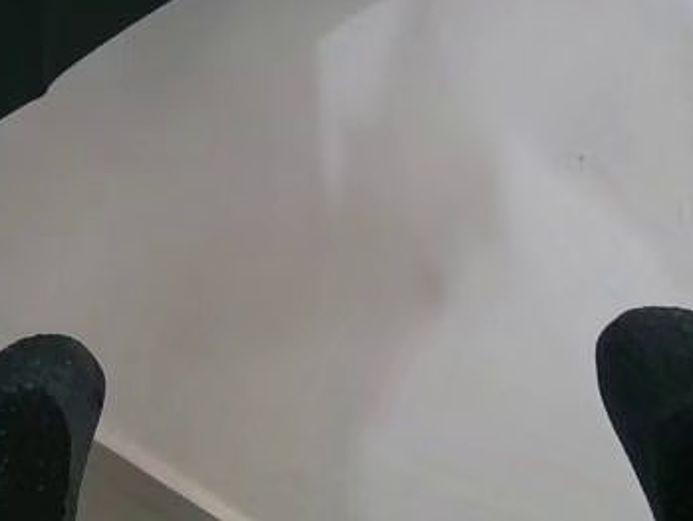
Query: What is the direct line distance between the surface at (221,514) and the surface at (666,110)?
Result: 0.584 meters.
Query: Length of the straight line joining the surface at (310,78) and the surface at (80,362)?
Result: 0.410 meters.
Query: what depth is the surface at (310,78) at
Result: 0.486 meters.
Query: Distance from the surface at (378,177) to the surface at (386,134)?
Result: 0.031 meters.
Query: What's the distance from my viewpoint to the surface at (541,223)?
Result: 0.482 meters.
